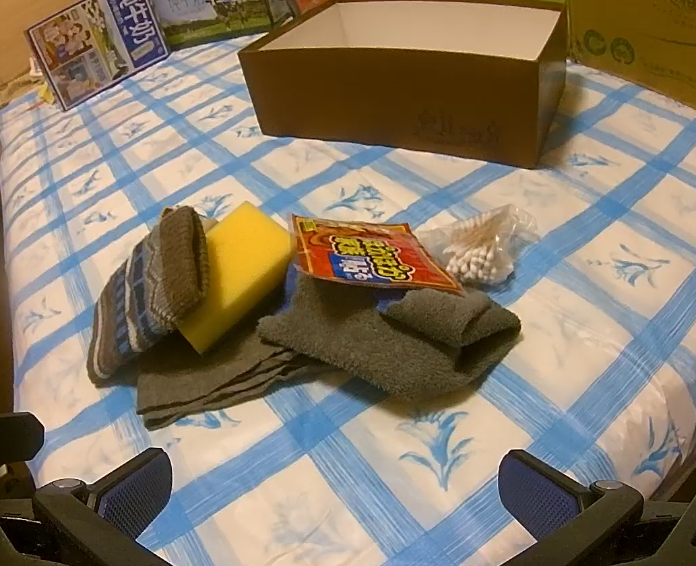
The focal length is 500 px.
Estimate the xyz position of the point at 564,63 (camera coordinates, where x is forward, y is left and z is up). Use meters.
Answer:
(0.559, -0.275, 0.286)

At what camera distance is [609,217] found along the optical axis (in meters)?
0.41

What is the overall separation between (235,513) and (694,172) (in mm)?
533

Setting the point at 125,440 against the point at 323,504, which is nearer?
the point at 323,504

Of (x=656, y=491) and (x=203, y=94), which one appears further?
(x=203, y=94)

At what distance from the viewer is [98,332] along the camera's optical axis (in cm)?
38.4

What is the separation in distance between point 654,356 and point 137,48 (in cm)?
113.9

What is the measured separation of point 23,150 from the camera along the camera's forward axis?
2.799ft

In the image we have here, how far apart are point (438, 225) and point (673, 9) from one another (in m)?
0.45

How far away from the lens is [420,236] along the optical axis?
429 millimetres

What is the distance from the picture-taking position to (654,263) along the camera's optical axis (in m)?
0.36

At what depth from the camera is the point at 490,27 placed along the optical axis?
0.61 meters

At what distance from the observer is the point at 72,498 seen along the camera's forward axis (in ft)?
0.25

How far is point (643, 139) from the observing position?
0.49 metres

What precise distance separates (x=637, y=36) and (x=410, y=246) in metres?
0.49

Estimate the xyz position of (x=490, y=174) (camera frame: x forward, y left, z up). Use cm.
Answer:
(47.9, -14.1, 10.9)

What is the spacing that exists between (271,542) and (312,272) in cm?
16.4

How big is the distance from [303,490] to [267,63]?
1.495ft

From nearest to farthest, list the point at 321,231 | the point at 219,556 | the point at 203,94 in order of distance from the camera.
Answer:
the point at 219,556 → the point at 321,231 → the point at 203,94

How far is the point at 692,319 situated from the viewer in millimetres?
315

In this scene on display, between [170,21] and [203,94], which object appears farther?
[170,21]

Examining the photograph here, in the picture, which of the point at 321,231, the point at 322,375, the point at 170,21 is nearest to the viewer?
the point at 322,375

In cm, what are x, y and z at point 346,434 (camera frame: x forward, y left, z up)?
(30.8, 0.1, -9.5)
